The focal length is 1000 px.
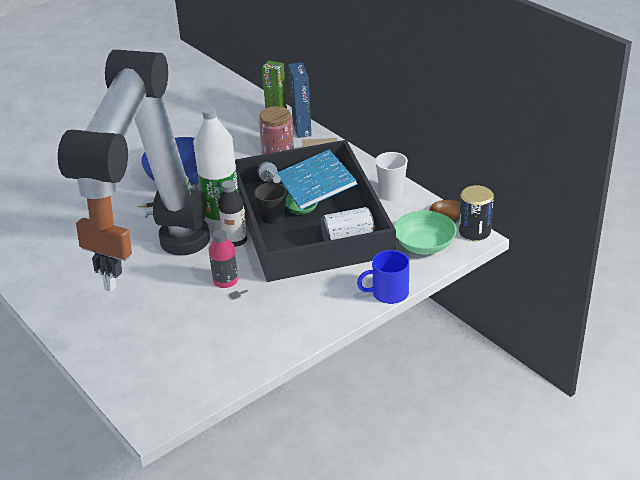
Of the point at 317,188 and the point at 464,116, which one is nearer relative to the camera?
the point at 317,188

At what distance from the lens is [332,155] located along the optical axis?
2.431 metres

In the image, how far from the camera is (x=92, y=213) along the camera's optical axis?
185.3 centimetres

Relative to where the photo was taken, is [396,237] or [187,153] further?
[187,153]

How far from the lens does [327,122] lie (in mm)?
3326

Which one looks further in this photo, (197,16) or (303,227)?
(197,16)

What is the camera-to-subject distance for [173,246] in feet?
7.511

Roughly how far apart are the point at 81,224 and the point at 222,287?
41.5 centimetres

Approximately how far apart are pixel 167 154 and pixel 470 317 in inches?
53.67

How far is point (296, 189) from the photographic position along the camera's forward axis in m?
2.342

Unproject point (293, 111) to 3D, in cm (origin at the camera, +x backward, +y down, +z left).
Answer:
(-269.9, -34.7, 7.2)

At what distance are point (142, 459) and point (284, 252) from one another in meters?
0.565

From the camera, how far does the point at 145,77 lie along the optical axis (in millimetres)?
1924

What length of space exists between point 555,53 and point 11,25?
1.867 meters

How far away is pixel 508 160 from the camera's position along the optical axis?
8.818 ft

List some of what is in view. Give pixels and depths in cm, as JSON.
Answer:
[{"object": "can", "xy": [347, 224], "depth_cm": 226.2}, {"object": "book", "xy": [316, 179], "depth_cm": 235.1}]

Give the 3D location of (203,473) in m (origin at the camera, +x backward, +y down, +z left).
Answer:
(-2.738, 0.639, 0.319)

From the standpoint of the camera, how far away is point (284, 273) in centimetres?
221.5
